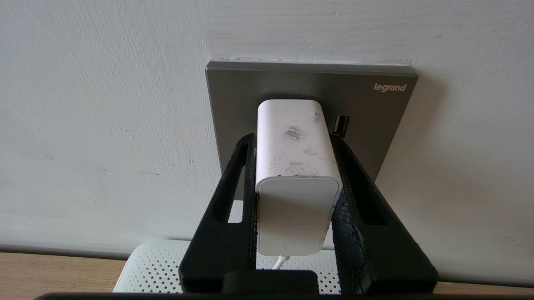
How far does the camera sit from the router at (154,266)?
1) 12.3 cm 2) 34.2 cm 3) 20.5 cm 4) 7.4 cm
3) 20.5 cm
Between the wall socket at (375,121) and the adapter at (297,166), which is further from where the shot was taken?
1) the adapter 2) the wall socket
2) the wall socket
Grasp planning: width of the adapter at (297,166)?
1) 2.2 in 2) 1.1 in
2) 1.1 in
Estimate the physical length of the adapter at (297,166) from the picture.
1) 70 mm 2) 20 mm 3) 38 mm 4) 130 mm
1) 70 mm
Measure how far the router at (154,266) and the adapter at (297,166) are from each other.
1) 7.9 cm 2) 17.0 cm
2) 17.0 cm
